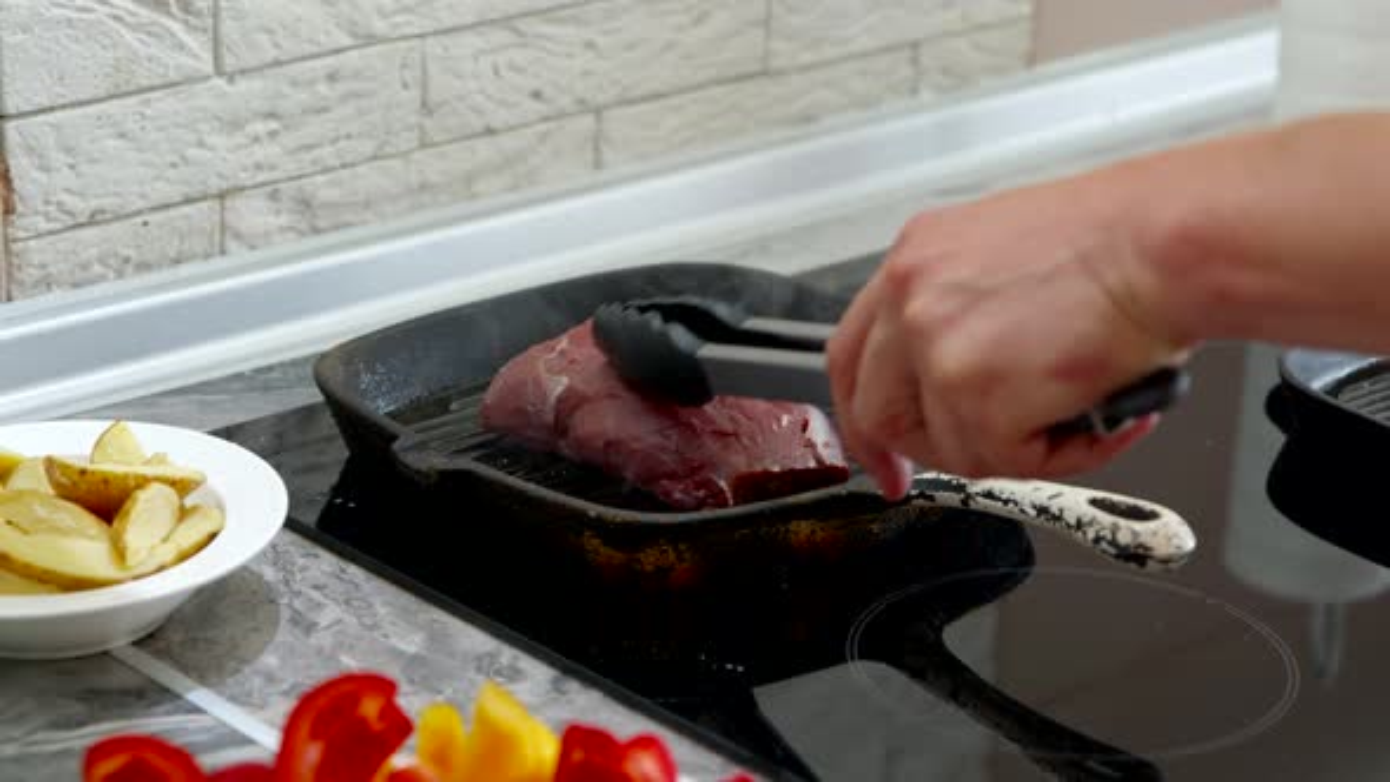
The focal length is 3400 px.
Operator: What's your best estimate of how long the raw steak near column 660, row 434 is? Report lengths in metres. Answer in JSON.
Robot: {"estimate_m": 0.160}
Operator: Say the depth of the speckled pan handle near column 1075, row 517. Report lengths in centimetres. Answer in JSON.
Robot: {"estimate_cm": 142.5}
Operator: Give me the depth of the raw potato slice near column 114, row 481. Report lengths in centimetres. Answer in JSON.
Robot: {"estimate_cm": 139.2}
